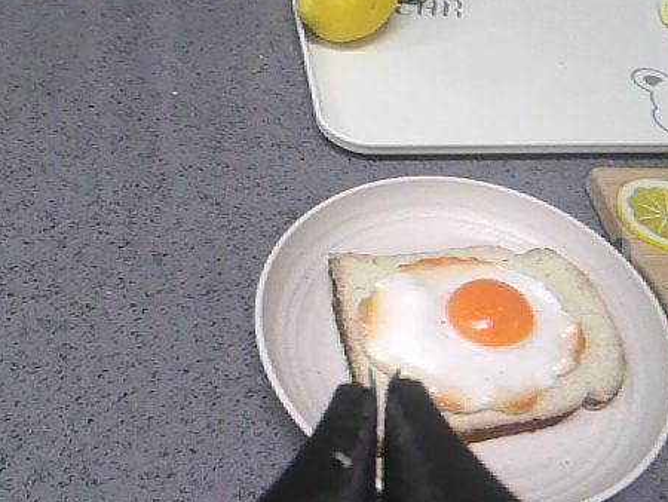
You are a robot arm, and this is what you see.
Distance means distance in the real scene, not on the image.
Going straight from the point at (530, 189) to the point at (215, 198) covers 7.6 inches.
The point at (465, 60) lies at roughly 21.7 inches from the camera.
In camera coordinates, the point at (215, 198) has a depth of 16.2 inches.
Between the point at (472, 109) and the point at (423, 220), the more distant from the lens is the point at (472, 109).
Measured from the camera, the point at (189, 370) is 13.0 inches away.
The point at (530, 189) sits 17.7 inches from the camera.
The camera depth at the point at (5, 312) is 13.5 inches.
